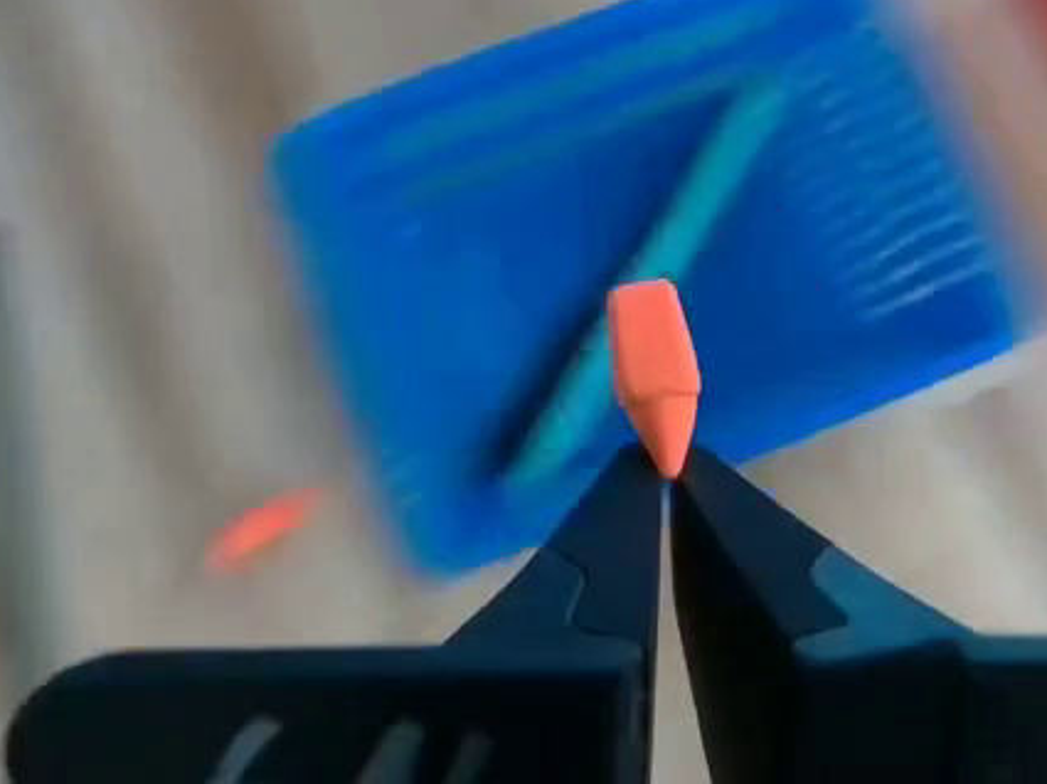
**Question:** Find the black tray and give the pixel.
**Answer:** not visible

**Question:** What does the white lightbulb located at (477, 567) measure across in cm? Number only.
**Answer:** not in the image

**Question:** At which pixel can you see a small orange-red eraser, and how far away, in cm?
**Answer:** (651, 371), 10 cm

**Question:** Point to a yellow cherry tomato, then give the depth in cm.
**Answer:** can't see any yellow cherry tomato

